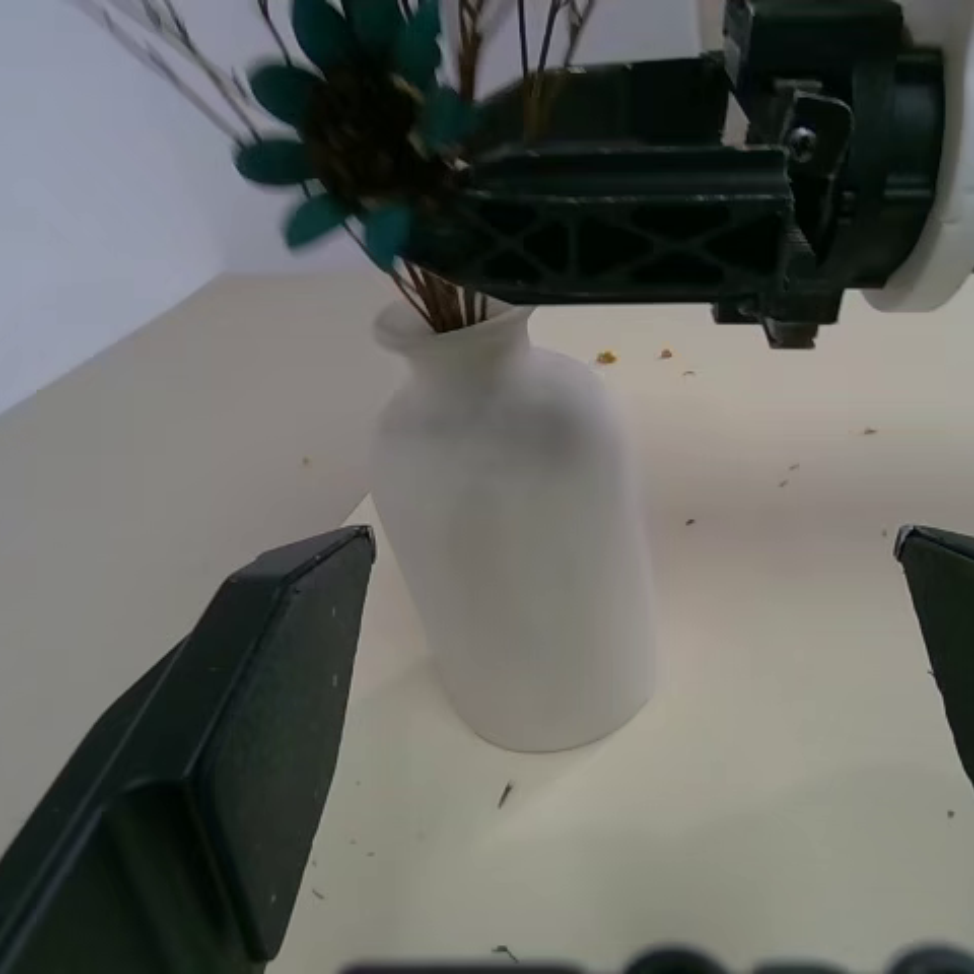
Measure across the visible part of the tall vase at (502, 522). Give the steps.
Real size ≈ 7.5 cm
Endpoints: (390, 544), (636, 498)
Apparent size = √((636 - 390)² + (544 - 498)²) = 250 px
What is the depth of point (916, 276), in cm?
16.3
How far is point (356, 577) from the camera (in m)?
0.10
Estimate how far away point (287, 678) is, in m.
0.07
